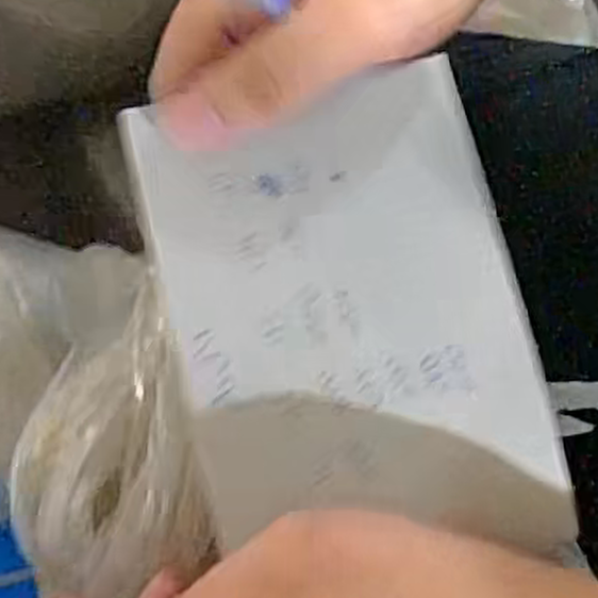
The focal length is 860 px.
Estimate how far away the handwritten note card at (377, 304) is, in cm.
24.5
